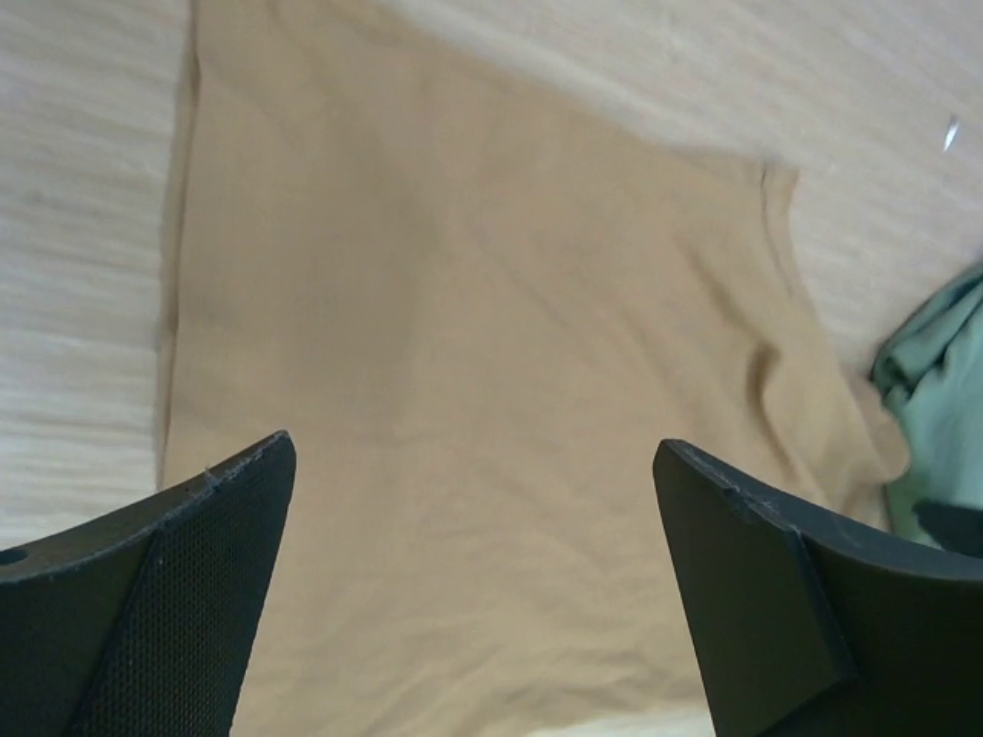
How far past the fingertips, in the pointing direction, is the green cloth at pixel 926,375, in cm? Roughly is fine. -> 20 cm
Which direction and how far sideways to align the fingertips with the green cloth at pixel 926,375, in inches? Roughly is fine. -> 13 in right
